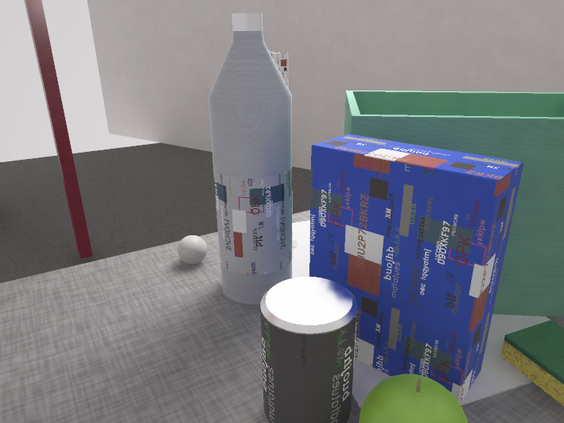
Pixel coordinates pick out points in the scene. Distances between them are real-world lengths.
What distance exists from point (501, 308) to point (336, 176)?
0.27 m

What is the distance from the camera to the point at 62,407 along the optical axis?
0.39m

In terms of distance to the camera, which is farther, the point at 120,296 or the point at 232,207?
the point at 120,296

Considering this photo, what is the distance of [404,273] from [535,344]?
159 mm

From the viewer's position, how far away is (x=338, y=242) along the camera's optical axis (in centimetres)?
40.3

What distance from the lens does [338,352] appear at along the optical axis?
318mm

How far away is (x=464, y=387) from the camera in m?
0.37

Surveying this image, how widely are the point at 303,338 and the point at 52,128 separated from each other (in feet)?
7.27

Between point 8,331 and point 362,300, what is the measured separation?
0.38m

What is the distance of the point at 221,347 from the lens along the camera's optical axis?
1.490 ft

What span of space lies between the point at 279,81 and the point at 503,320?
0.36 m

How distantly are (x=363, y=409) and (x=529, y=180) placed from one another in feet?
0.93

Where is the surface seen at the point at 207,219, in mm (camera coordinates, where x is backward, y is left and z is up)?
(-2892, 480, -55)

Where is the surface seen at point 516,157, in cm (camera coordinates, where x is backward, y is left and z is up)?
(-42.9, -22.9, 5.3)

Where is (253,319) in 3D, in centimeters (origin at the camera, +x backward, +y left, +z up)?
(-49.9, 3.2, -12.1)

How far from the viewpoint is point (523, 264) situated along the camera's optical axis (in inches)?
18.52

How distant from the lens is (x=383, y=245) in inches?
14.61

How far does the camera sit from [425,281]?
0.35 meters

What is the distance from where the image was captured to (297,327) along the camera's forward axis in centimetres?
30.7
